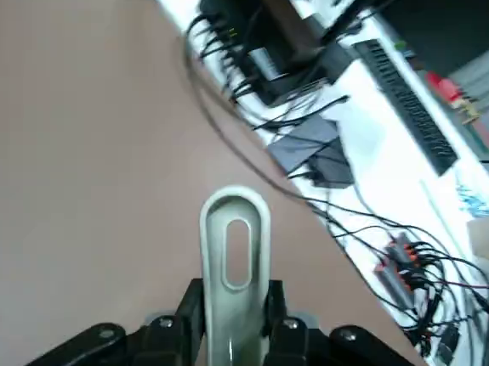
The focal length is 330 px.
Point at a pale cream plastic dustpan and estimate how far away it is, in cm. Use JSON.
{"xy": [234, 306], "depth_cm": 15.0}
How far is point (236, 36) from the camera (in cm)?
64.7
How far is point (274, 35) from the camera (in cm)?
62.7
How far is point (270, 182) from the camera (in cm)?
60.9
